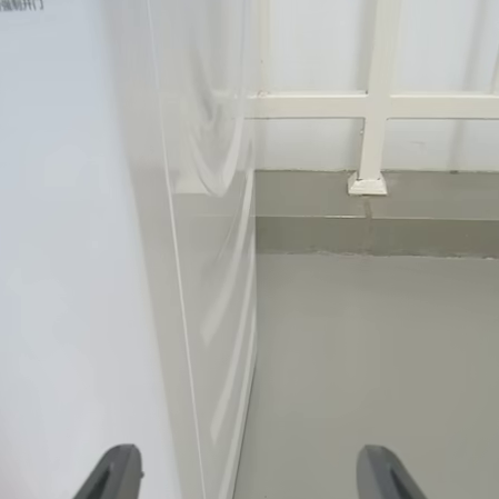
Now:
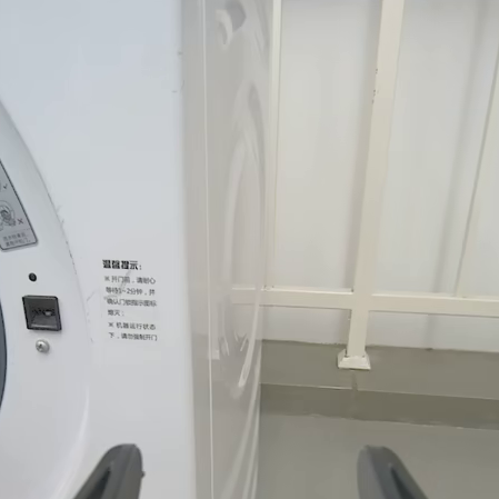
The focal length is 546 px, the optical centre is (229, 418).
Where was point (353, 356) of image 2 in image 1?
[367, 178]
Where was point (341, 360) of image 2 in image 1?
[352, 185]
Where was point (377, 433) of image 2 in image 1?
[395, 272]
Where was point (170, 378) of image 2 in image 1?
[81, 91]
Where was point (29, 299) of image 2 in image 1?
out of view
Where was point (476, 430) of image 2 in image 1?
out of view
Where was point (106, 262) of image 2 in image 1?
out of view
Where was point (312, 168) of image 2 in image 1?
out of view
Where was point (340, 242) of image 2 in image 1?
[350, 28]
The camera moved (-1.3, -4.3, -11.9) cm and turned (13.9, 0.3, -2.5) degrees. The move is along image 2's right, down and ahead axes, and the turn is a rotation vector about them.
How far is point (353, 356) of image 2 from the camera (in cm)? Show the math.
Match in image 1: (367, 178)
Lens distortion: small
Without the rotation = (367, 178) rotated by (-13.9, -0.3, 2.5) degrees = (361, 329)
Shift in y = 329 − 356 = -27 px
Pixels from centre = 329 − 418 = -89 px
Depth = (focal length × move down − pixels from centre × move ahead) / shift = (546 × (-4.3) − (-89) × (-11.9)) / (-27) = (-2347.8 − 1059.1) / (-27) = -3406.9 / (-27) = 126.2 cm
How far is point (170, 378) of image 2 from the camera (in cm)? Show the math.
Match in image 1: (81, 91)
Lens distortion: small
Without the rotation = (81, 91) rotated by (-13.9, -0.3, 2.5) degrees = (104, 245)
Shift in y = 245 − 378 = -133 px
Pixels from centre = 245 − 418 = -173 px
Depth = (focal length × move down − pixels from centre × move ahead) / shift = (546 × (-4.3) − (-173) × (-11.9)) / (-133) = (-2347.8 − 2058.7) / (-133) = -4406.5 / (-133) = 33.1 cm
